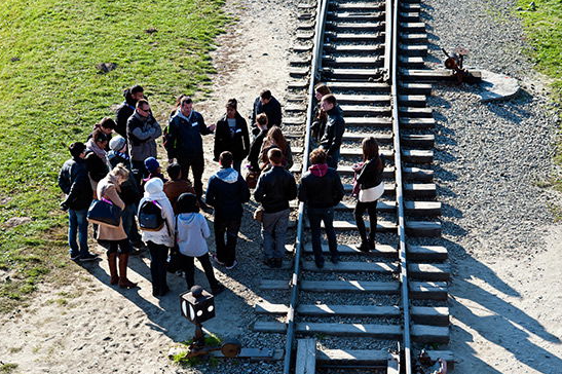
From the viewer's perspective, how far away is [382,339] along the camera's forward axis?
1160 cm

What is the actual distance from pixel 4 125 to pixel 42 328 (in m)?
6.55

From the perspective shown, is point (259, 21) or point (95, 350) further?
point (259, 21)

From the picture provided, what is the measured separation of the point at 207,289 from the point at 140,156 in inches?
102

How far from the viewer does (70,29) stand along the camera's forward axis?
822 inches

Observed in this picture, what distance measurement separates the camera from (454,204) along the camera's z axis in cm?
1458

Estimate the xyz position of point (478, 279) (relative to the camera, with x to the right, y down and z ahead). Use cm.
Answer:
(297, 140, 1291)

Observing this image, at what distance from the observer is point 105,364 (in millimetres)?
11184

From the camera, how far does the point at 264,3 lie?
2177 cm

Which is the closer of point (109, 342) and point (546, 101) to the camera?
point (109, 342)

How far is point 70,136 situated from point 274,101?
472 cm

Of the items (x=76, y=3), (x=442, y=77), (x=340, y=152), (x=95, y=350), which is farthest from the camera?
(x=76, y=3)

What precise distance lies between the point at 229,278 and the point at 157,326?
1.46 m

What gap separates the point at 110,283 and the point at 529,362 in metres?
6.06

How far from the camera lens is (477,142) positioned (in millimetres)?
16186

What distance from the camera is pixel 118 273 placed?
43.0 ft

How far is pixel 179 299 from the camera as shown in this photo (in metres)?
12.3

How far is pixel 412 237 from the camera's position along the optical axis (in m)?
13.7

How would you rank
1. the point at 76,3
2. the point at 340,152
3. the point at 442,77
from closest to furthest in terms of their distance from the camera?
1. the point at 340,152
2. the point at 442,77
3. the point at 76,3

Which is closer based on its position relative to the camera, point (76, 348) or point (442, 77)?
point (76, 348)

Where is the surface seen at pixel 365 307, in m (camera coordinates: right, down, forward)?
(1.18, 1.69, 12.01)

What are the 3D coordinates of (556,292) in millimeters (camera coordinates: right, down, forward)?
(4032, 1542, 12577)

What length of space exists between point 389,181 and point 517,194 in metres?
2.20
